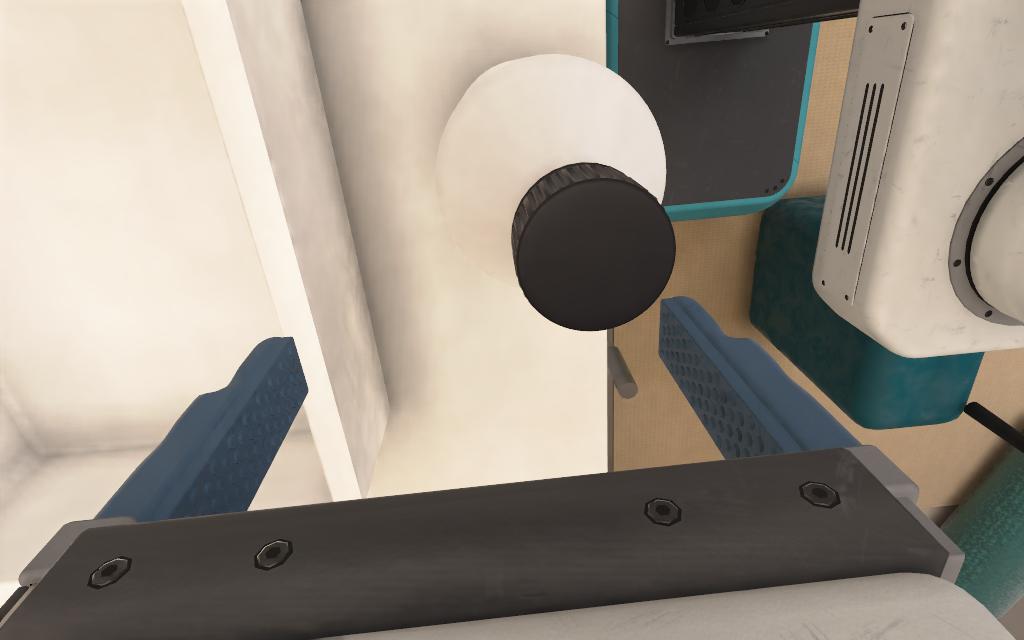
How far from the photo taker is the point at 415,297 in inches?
15.94

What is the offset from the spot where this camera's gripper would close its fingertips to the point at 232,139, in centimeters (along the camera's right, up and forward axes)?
(-10.7, 8.3, 5.6)

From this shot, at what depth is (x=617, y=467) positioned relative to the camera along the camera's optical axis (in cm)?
165.9

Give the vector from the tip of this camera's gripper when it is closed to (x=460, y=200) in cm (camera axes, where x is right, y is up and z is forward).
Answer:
(-0.9, 4.9, 2.0)

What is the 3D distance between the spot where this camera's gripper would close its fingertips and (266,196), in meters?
0.13

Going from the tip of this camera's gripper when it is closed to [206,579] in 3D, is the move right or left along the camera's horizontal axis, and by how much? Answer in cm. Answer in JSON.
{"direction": "left", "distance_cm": 2.8}

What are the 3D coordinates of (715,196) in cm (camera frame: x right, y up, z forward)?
(40.2, 24.4, 104.4)

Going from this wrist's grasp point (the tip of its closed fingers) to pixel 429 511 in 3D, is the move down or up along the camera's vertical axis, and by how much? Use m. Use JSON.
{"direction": "down", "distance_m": 0.018}

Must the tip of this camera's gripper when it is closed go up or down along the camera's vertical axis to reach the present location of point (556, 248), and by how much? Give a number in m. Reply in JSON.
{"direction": "up", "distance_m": 0.024}

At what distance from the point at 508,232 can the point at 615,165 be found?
1.47 inches

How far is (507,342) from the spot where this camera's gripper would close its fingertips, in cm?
26.3

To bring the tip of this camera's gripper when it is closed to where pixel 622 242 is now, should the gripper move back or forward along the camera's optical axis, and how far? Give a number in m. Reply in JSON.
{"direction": "back", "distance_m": 0.042}

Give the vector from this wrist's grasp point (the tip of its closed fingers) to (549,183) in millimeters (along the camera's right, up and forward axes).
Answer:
(18, 41, -36)

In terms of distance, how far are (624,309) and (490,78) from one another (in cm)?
10.5

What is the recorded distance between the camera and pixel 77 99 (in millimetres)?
328

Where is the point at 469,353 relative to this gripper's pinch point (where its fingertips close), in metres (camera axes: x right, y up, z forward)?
(-0.025, -0.019, 0.265)

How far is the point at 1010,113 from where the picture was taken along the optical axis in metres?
0.35

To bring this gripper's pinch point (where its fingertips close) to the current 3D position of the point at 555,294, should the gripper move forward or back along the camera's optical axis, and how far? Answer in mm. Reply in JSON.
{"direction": "back", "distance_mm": 37}

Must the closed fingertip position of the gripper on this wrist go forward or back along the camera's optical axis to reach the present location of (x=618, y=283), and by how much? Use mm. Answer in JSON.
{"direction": "back", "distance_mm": 38}
